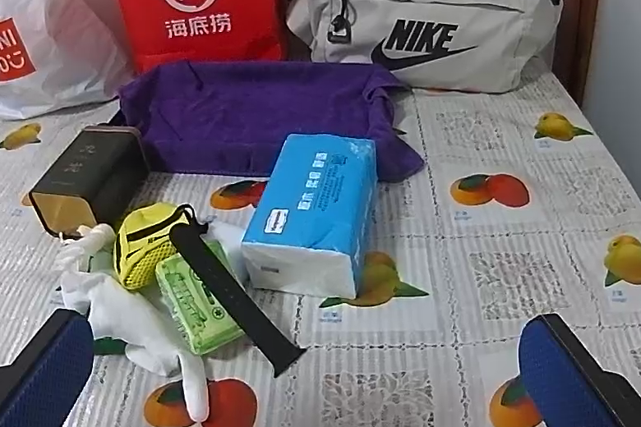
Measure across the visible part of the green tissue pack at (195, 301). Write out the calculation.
True size ≈ 7.6 cm
Opposite edges: (171, 256), (220, 347)
Size in pixels = √((220 − 171)² + (347 − 256)²) = 103 px
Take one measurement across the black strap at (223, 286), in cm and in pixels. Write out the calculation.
True size ≈ 13.7 cm
Opposite edges: (172, 228), (291, 364)
Size in pixels = √((291 − 172)² + (364 − 228)²) = 181 px
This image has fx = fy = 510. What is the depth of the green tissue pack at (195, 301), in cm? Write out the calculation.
Distance = focal length × true size / size in pixels = 510 × 7.6 / 103 = 37.6 cm
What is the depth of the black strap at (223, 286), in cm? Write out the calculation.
Distance = focal length × true size / size in pixels = 510 × 13.7 / 181 = 38.6 cm
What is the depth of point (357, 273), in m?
0.401
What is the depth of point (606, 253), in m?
0.411
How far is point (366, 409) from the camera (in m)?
0.323
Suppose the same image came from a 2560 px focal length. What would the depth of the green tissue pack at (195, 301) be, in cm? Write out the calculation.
Distance = focal length × true size / size in pixels = 2560 × 7.6 / 103 = 188.9 cm
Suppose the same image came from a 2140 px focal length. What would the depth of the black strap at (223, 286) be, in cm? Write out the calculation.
Distance = focal length × true size / size in pixels = 2140 × 13.7 / 181 = 162.0 cm
